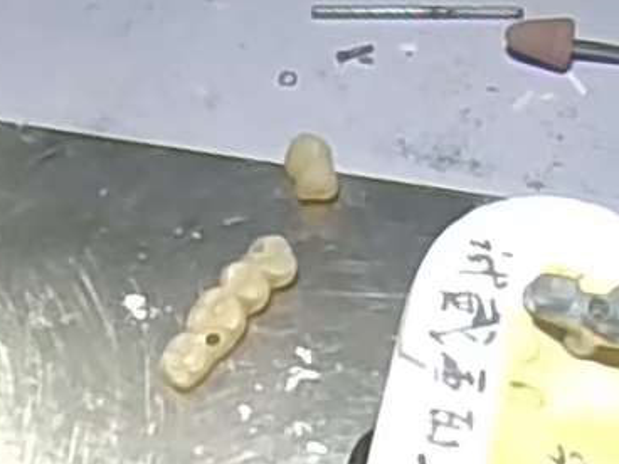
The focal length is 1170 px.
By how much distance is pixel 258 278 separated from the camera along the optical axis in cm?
20.6

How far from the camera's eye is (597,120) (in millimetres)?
228

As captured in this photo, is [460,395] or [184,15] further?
[184,15]

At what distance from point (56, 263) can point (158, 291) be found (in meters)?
0.02

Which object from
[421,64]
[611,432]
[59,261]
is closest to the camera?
[611,432]

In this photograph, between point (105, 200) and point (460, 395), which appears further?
point (105, 200)

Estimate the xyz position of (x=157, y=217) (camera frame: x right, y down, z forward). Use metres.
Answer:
(-0.029, -0.003, 0.222)

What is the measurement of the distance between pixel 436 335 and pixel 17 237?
0.10 meters

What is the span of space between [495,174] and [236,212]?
1.97 inches

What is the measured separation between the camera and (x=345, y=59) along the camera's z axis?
9.50 inches

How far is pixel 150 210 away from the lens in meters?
0.22

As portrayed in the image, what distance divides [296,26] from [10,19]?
0.06 metres

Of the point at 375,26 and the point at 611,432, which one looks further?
the point at 375,26

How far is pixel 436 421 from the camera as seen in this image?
0.14 m

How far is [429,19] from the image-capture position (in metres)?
0.24

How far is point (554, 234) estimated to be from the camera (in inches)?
6.13

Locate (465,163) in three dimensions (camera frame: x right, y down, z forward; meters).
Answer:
(0.030, -0.013, 0.225)

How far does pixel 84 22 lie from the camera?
9.95 inches

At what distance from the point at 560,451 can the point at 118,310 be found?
9.4cm

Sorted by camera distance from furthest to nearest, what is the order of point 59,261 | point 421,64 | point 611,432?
point 421,64 → point 59,261 → point 611,432

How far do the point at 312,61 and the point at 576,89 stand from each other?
54 millimetres

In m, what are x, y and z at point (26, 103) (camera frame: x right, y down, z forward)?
(-0.058, -0.026, 0.240)

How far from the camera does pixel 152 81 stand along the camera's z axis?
241 millimetres
